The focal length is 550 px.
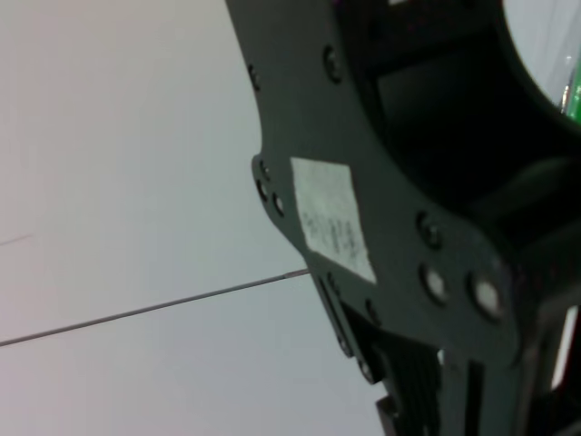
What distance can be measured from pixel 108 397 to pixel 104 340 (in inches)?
1.81

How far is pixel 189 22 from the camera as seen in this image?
0.526 metres

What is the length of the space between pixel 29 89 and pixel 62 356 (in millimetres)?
248

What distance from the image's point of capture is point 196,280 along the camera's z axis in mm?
471

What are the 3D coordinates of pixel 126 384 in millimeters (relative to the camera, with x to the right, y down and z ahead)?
(-130, 135, 458)

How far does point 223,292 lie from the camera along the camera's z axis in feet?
1.539

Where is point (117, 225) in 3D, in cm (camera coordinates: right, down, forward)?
(-14.6, 0.5, 48.6)

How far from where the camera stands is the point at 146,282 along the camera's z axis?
47.4 cm

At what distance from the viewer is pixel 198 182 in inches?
19.30

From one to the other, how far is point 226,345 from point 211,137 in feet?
0.604

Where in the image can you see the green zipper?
(572,91)

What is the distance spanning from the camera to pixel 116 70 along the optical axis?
0.519m

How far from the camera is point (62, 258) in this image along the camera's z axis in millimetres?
483

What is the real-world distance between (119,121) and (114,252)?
122mm

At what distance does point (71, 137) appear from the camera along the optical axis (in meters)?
0.507
